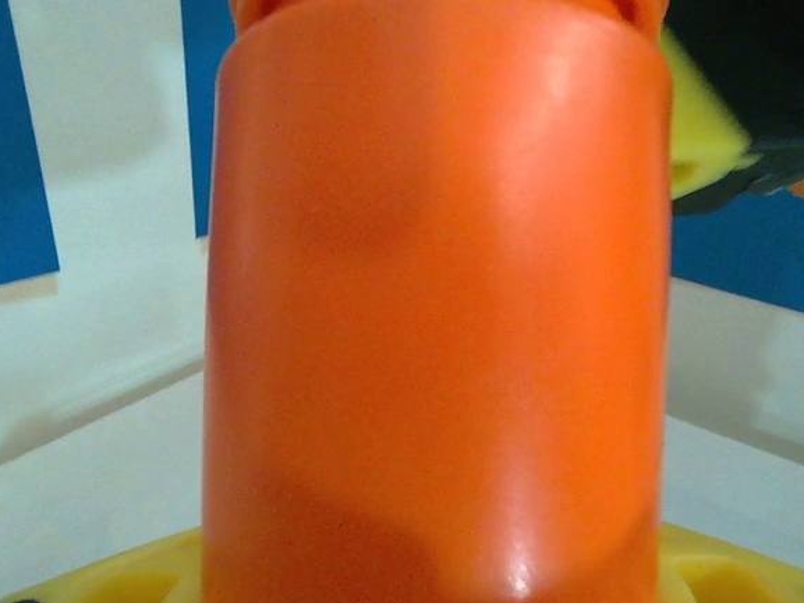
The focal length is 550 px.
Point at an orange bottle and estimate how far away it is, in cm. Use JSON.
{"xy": [441, 229], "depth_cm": 4.5}
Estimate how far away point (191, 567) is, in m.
0.07
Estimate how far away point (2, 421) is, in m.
0.41
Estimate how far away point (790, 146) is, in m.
0.10
